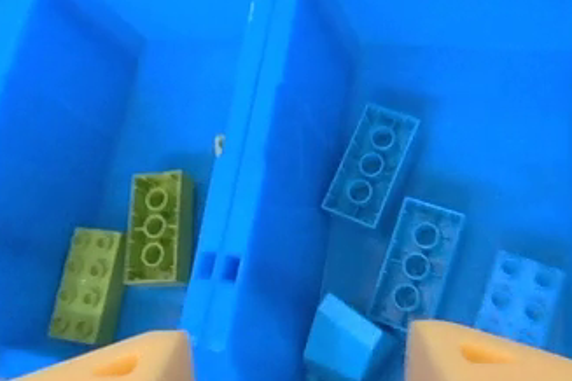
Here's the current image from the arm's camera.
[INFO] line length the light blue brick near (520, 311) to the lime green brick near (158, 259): 19.9 centimetres
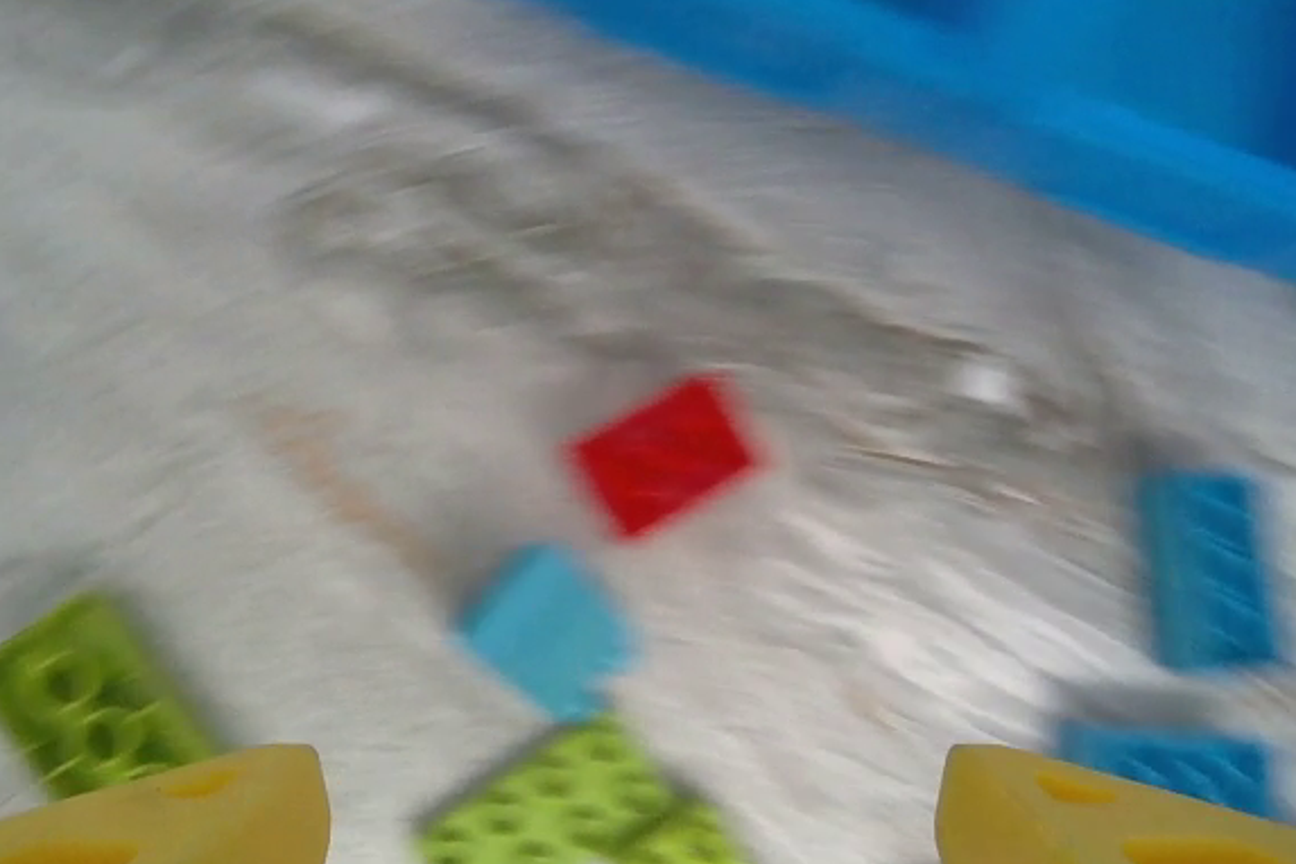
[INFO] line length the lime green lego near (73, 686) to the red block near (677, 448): 15.8 centimetres
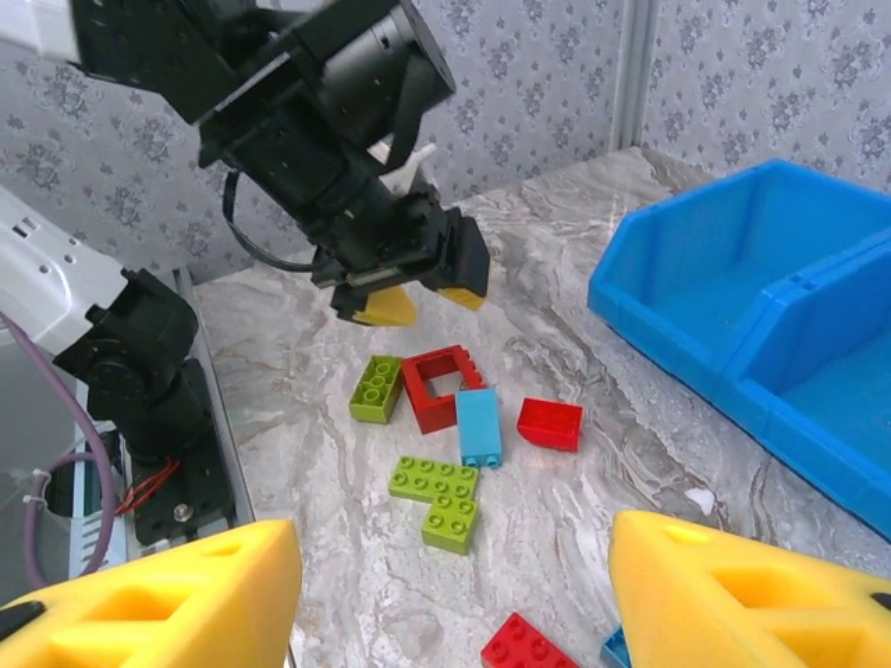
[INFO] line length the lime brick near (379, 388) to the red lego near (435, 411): 5.9 centimetres
